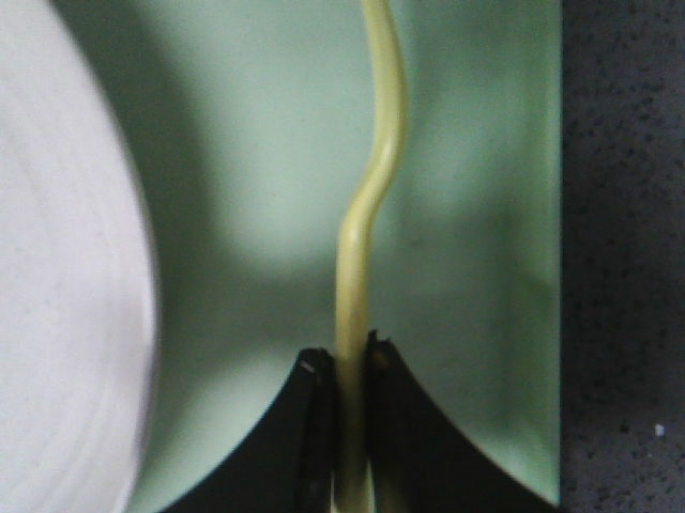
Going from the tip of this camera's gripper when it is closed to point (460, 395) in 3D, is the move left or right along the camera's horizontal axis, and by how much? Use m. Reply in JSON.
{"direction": "right", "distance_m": 0.029}

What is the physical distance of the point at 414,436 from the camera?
0.254 feet

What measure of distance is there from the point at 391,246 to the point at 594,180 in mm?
53

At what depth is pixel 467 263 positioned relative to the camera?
136 mm

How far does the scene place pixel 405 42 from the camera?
13.0 centimetres

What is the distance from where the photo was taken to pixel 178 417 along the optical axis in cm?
14.7

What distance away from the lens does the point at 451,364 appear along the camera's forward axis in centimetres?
13.9

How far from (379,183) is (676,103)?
7.7 cm

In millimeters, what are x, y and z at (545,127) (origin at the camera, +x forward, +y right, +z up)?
(126, 49, 28)

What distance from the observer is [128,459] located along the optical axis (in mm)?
122

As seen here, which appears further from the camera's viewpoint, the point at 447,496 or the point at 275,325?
the point at 275,325

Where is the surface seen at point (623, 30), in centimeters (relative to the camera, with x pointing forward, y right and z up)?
(12.9, 6.9, 5.2)

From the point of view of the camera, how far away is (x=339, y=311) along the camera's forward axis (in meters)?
0.115

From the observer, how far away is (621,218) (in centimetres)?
13.4

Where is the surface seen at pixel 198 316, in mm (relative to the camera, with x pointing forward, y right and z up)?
(143, -38, -20)

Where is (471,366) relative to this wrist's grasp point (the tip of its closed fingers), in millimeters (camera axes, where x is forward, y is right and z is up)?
(23, 32, 0)

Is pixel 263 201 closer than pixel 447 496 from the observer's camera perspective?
No

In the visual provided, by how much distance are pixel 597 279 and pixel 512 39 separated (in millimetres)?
64

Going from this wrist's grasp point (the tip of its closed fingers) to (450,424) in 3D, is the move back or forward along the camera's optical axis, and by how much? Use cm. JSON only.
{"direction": "back", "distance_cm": 3.5}

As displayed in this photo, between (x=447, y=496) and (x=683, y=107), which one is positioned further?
(x=683, y=107)

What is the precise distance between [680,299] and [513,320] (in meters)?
0.042

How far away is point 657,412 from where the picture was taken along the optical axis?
139 millimetres

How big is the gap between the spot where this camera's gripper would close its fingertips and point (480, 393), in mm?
42

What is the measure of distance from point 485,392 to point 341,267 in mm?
56

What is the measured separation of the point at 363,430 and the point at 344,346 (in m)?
0.024
